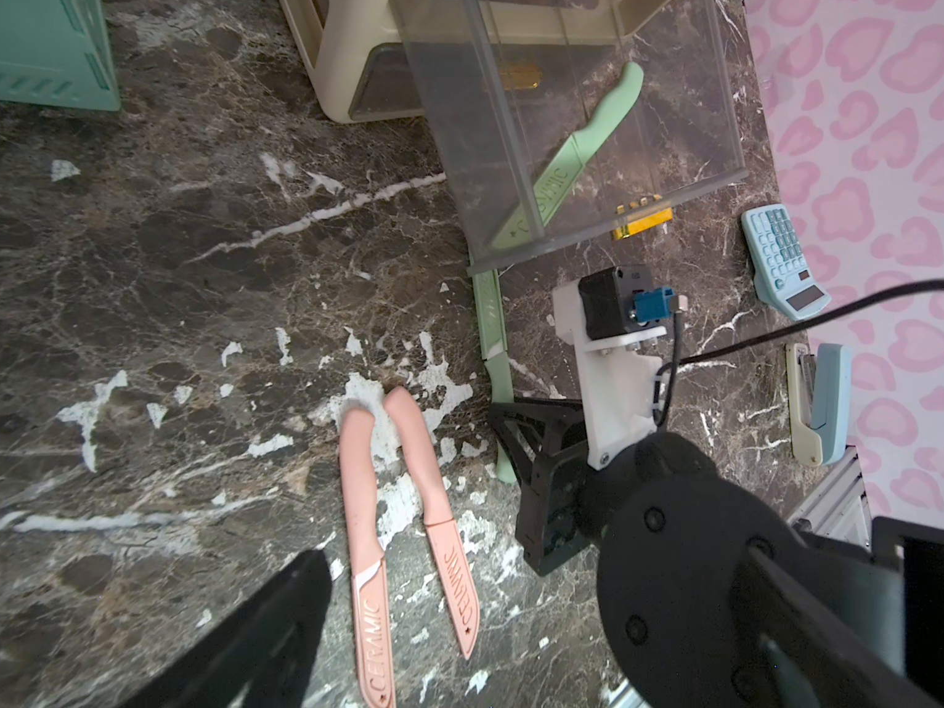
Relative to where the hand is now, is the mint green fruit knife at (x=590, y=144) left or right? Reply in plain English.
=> In this image, the mint green fruit knife at (x=590, y=144) sits on the gripper's right.
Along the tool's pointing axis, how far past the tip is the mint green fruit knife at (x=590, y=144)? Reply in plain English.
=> The forward distance from the fingertips along the approach axis to the mint green fruit knife at (x=590, y=144) is 215 mm.
